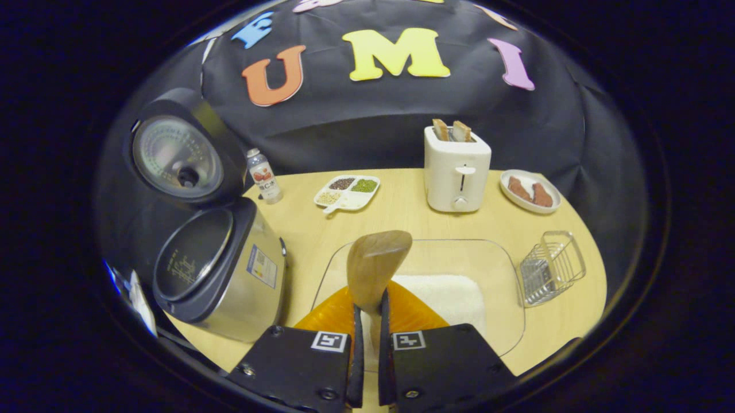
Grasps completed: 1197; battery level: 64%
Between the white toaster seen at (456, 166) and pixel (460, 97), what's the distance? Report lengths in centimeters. 43.7 cm.
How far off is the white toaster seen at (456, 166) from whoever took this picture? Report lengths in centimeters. 30.6 cm.
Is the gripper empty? No, it isn't.
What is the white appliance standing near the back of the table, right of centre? It is a toaster with slices of bread sticking out of the top.
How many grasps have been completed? 1197 grasps have been completed.
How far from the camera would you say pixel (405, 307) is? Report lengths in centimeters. 9.6 cm.
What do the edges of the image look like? The edges are dark, with a black border around a rounded fisheye view.
